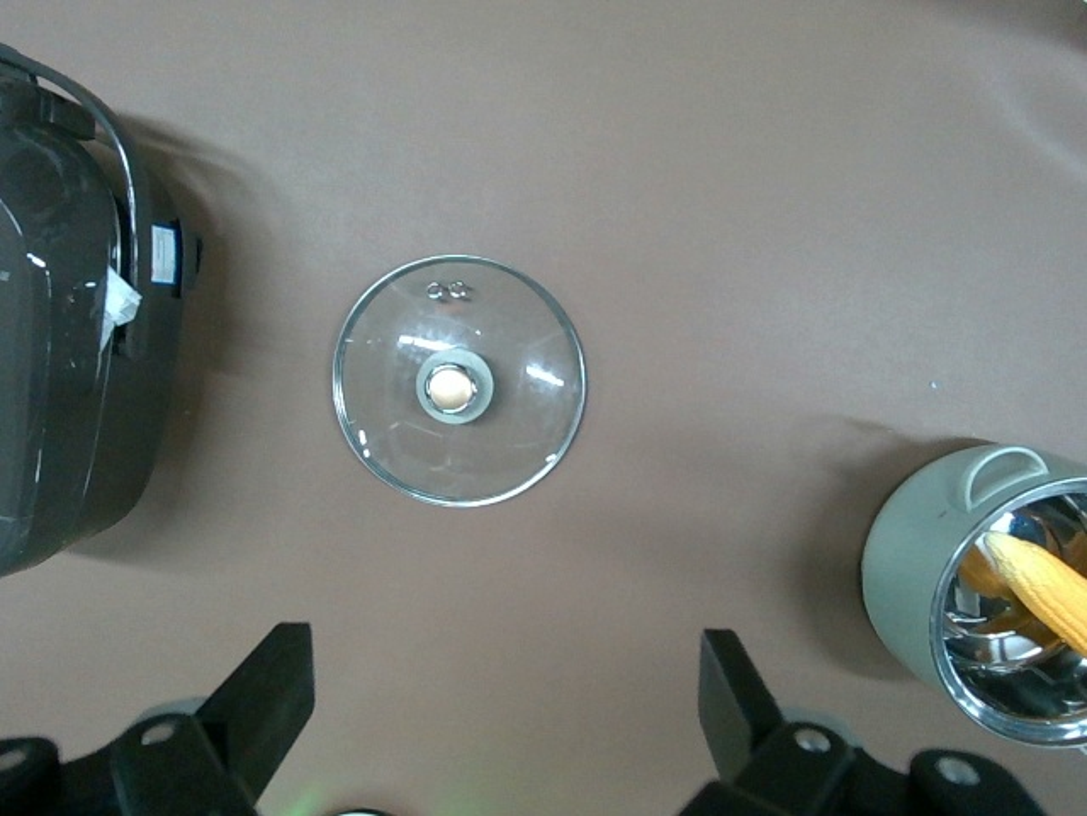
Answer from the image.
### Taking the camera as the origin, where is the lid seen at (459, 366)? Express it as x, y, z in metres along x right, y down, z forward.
-0.080, -0.044, 0.588

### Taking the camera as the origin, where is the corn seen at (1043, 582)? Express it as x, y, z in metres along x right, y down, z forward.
0.427, 0.144, 0.563

